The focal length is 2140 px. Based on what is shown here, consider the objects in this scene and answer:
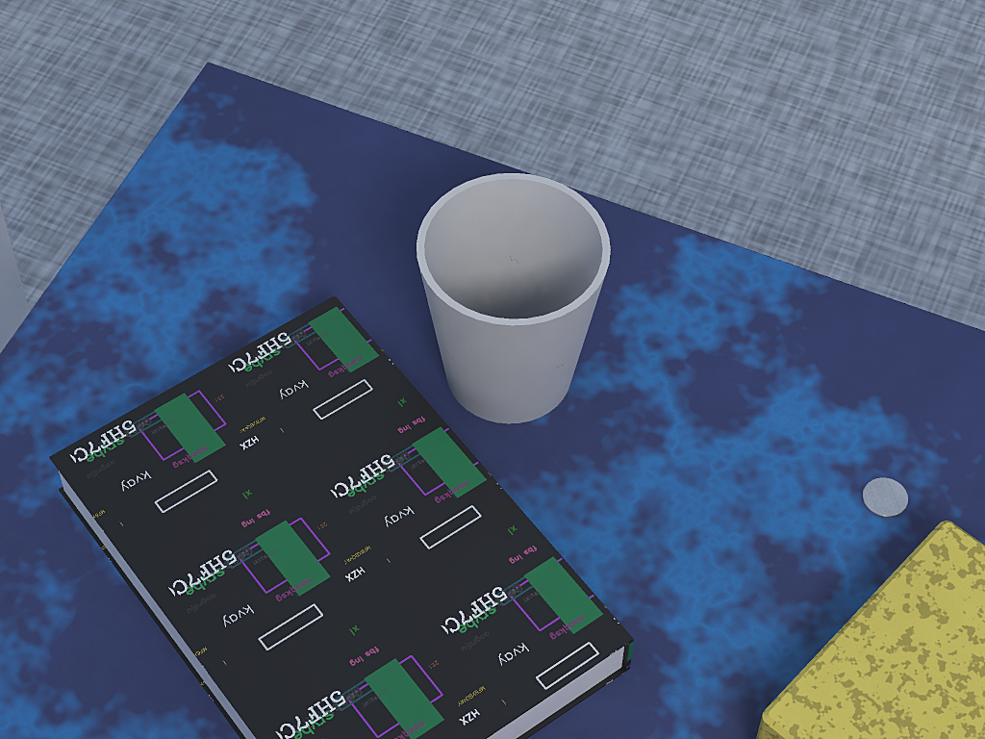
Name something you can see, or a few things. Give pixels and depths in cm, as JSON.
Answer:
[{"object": "coin", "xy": [885, 497], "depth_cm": 84.6}, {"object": "cup", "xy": [512, 273], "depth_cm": 87.1}]

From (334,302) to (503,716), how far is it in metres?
0.196

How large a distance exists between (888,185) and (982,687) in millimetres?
1067

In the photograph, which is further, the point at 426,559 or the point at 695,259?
the point at 695,259

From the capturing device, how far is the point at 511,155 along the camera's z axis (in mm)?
1794

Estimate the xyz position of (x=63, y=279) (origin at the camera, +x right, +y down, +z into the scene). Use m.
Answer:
(-0.181, -0.038, 0.905)

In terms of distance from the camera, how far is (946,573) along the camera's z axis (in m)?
0.786

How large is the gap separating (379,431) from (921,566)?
0.696 feet

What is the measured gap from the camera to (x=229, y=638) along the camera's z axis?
2.563 ft

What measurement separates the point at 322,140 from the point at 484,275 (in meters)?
0.127

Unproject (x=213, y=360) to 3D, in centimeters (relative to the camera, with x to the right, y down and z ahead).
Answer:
(-11.5, -0.4, 88.2)

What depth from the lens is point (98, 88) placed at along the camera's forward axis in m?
1.831

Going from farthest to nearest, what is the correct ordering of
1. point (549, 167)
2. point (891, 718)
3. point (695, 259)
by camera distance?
point (549, 167) > point (695, 259) > point (891, 718)

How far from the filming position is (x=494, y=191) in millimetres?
837

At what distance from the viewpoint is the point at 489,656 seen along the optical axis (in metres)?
0.778

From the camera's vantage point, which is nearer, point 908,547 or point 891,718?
point 891,718

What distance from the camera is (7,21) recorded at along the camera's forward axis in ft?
6.151

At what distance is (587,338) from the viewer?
89.1cm
